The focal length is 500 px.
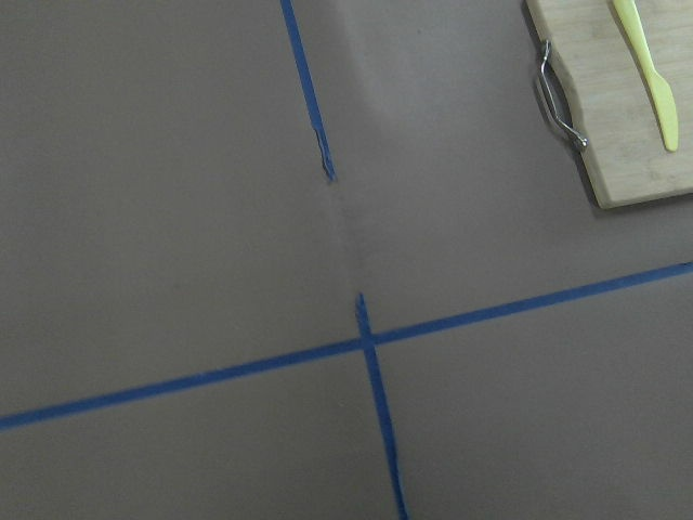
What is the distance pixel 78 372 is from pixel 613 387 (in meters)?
0.45

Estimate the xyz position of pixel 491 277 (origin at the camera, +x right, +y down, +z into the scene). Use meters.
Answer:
(0.129, 0.013, 0.452)

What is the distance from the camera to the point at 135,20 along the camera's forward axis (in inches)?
20.19

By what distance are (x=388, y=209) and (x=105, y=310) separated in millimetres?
264

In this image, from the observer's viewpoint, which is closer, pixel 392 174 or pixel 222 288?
pixel 222 288

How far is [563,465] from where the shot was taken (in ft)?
1.35

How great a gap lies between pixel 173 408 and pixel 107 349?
0.08 m

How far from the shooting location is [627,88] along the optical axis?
493 mm

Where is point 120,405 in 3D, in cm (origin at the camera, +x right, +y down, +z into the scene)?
(-18.6, 11.7, 41.3)

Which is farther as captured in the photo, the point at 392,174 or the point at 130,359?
the point at 392,174

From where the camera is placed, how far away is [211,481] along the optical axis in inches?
15.77

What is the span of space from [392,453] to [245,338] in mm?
155

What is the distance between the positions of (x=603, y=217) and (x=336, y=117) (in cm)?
27.0

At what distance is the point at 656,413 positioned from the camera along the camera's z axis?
0.43 meters

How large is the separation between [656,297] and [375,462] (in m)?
0.29

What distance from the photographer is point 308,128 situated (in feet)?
1.59

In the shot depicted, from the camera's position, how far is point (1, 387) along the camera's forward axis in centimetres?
41.4

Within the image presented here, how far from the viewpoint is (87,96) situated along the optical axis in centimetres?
48.8

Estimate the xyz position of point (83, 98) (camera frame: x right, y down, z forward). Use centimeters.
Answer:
(-25.5, -16.0, 48.8)

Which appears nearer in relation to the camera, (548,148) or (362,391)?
(362,391)

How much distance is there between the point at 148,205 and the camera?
0.46m
